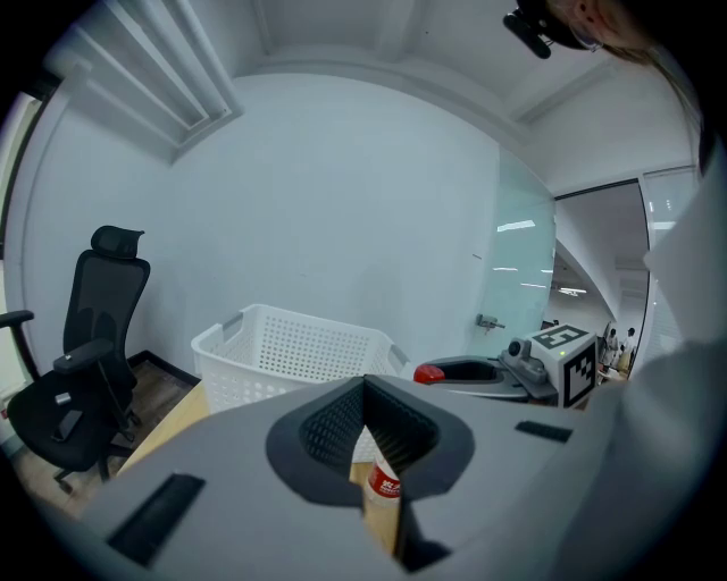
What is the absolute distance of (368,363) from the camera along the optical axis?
475 mm

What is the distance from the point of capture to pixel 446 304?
41.38 inches

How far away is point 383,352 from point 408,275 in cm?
65.6

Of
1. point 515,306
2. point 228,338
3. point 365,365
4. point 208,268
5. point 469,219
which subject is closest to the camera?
point 228,338

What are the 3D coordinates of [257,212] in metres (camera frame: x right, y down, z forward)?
(-0.602, -0.442, 0.838)

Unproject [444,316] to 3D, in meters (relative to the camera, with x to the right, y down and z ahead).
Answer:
(0.536, 0.171, 1.058)

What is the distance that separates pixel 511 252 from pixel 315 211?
1.437 metres

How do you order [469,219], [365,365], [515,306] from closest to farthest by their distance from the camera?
[365,365], [469,219], [515,306]

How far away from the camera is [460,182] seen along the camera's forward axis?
0.973 m

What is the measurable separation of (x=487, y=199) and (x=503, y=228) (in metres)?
0.255

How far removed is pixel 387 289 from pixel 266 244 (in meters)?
0.739

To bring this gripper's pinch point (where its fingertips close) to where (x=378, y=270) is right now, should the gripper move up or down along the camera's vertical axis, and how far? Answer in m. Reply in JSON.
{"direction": "up", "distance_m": 0.165}

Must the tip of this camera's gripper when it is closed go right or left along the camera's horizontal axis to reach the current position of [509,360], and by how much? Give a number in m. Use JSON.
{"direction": "right", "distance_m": 0.168}

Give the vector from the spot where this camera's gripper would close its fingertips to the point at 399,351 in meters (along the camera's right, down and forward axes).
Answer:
(0.073, 0.084, 0.257)

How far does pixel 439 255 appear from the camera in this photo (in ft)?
3.301

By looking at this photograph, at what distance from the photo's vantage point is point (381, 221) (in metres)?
0.937

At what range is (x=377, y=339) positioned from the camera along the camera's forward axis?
467mm

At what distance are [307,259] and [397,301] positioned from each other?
56.7 cm

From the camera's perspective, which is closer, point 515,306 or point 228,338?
point 228,338

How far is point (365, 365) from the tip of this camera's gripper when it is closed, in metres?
0.401

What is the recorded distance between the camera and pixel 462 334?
109.6cm

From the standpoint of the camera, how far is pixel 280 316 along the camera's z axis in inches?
16.24

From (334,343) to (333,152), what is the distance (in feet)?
3.448

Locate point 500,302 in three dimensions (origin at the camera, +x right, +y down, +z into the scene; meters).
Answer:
(1.041, 0.093, 1.097)

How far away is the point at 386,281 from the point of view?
38.59 inches

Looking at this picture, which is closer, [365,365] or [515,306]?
[365,365]

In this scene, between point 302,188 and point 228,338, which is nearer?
point 228,338
